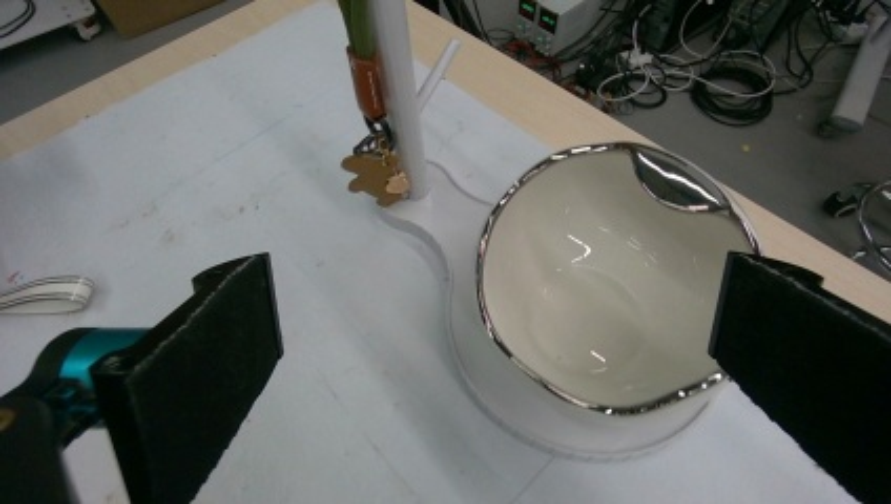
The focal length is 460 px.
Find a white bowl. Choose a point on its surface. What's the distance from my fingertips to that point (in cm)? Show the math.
Where the fingertips would meet: pixel (481, 278), depth ≈ 11.2 cm
White bowl: pixel (614, 229), depth ≈ 24.9 cm
Forward = object depth - fingertip depth = 24.9 - 11.2 = 13.7 cm
Right of the fingertips ≈ 8.4 cm
Down from the fingertips ≈ -1.8 cm
Distance = sqrt(forward^2 + right^2 + down^2) = sqrt(13.7^2 + 8.4^2 + (-1.8)^2) = 16.2 cm
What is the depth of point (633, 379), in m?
0.233
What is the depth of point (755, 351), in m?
0.084
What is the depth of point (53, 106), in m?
0.449
